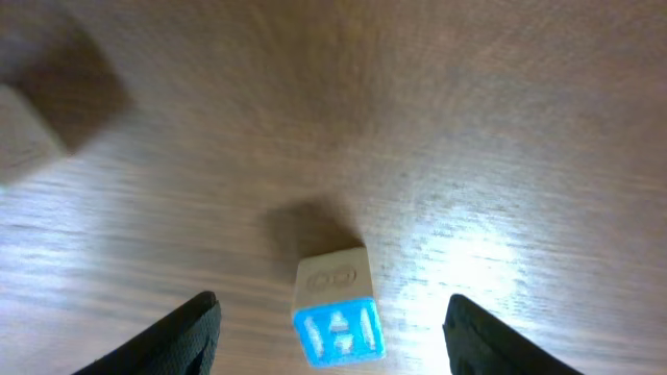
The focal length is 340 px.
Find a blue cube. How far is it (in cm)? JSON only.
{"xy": [339, 328], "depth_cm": 12.1}
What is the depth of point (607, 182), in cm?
13.2
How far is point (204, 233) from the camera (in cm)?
14.2
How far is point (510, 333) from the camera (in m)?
0.069
